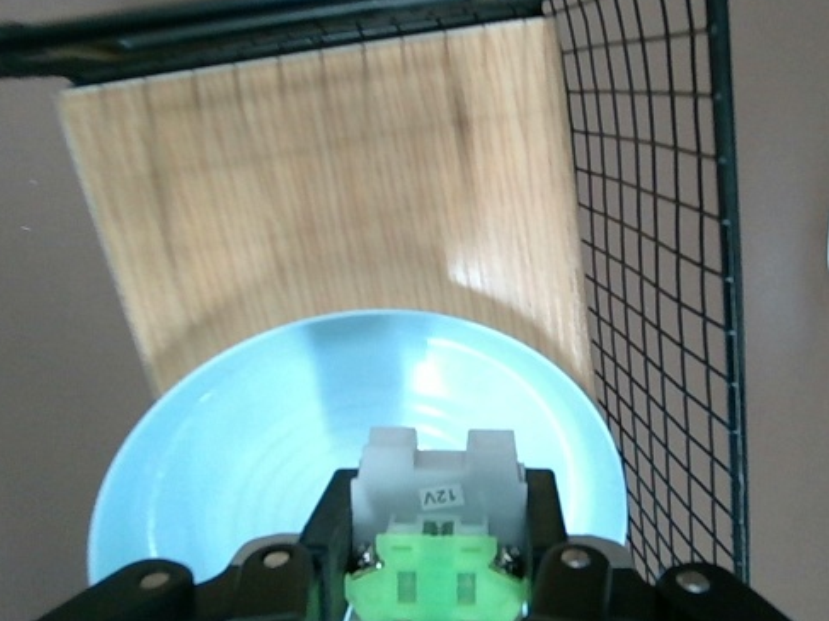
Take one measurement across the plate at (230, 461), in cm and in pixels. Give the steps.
Real size ≈ 15.7 cm
Edges: (113, 461), (599, 416)
Apparent size = √((599 - 113)² + (461 - 416)²) = 488 px
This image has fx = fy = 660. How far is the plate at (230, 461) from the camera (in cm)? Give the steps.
Depth = focal length · real size / apparent size = 660 · 15.7 / 488 = 21.2 cm
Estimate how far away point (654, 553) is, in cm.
47.8
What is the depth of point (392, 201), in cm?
21.4
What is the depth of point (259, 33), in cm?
15.5
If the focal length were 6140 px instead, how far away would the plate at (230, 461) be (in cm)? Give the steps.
Depth = focal length · real size / apparent size = 6140 · 15.7 / 488 = 197.5 cm
